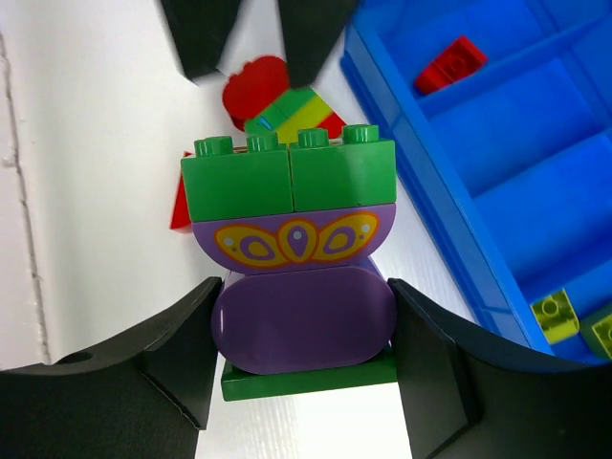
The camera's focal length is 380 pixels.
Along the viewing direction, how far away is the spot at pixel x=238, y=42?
~34.1 cm

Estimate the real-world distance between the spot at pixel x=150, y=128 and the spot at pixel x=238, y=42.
~11.2 cm

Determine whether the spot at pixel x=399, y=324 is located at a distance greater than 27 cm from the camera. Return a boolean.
False

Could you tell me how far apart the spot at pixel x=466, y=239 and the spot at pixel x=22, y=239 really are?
~35.8 cm

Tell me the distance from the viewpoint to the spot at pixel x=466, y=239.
~26.8 cm

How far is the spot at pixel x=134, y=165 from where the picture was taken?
~32.6 cm

